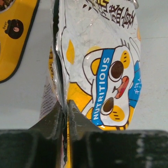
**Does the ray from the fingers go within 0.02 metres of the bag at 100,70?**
No.

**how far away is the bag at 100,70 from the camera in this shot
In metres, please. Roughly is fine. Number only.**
0.17

